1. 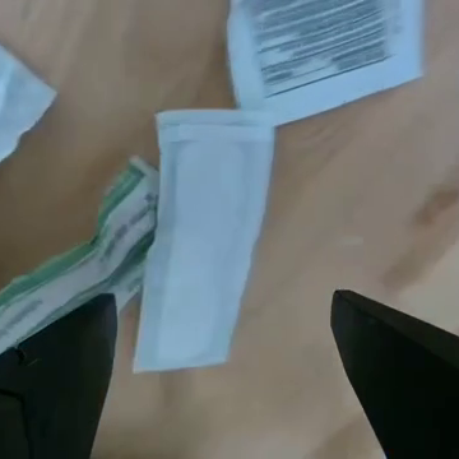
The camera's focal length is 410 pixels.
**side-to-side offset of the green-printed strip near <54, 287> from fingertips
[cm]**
left by 4.8

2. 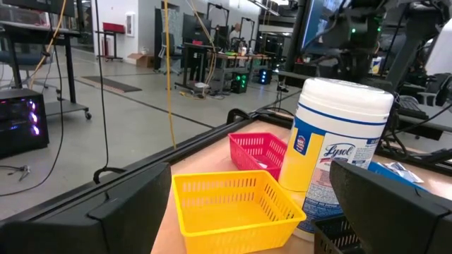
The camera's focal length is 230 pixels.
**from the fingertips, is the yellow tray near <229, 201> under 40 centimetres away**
yes

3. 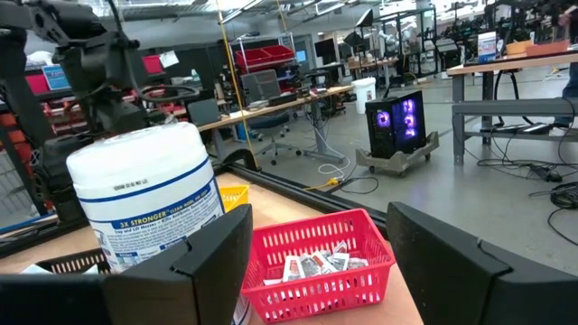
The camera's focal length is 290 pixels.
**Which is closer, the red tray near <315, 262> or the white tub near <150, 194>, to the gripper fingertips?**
white tub

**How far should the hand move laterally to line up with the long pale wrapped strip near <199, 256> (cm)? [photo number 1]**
left by 0.5

